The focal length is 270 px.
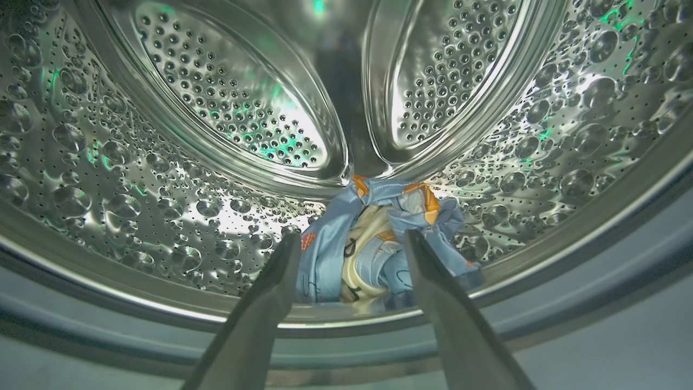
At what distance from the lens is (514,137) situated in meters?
0.29

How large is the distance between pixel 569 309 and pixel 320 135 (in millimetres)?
328

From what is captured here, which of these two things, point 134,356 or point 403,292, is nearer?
point 134,356

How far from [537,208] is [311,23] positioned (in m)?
0.29

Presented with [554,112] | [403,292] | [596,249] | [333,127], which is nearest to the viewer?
[596,249]

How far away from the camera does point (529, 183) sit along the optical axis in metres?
0.26

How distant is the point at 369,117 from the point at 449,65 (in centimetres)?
11.4

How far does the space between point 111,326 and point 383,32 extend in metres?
0.34

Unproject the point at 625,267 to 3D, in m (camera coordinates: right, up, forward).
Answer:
(0.122, -0.026, 0.109)

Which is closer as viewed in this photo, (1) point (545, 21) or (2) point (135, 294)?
(2) point (135, 294)

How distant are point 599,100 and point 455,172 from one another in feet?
0.49

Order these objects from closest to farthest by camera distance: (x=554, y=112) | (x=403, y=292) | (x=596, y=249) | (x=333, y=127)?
(x=596, y=249)
(x=403, y=292)
(x=554, y=112)
(x=333, y=127)

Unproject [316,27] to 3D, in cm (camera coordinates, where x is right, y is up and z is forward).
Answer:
(-3.1, 19.4, 28.1)

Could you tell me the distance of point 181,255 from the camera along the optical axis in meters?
0.27

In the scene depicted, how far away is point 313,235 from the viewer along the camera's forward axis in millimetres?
213

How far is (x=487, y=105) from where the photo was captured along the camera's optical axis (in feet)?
1.05

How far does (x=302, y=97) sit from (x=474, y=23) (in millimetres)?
219

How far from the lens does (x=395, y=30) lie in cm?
28.5

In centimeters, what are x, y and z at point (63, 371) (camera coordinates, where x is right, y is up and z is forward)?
(-11.7, -6.8, 10.2)

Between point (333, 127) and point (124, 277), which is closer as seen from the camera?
point (124, 277)

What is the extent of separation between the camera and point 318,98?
0.34m

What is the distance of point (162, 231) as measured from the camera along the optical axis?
0.27 meters

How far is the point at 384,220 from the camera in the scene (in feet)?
0.68
